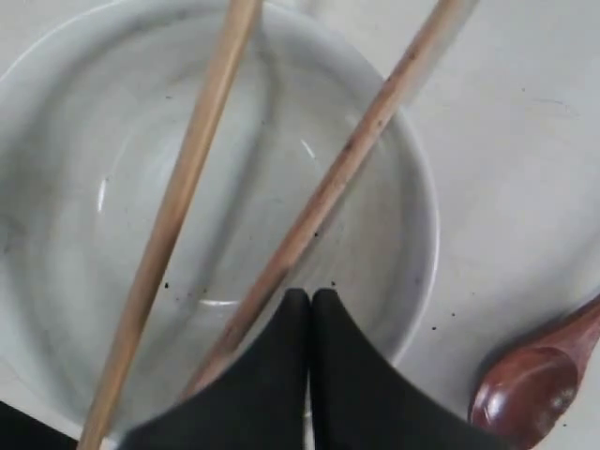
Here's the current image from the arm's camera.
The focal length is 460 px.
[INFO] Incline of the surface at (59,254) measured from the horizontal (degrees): 64 degrees
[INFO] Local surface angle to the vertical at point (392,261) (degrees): 20 degrees
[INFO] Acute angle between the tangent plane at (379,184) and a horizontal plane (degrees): 69 degrees
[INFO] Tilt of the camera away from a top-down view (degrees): 13 degrees
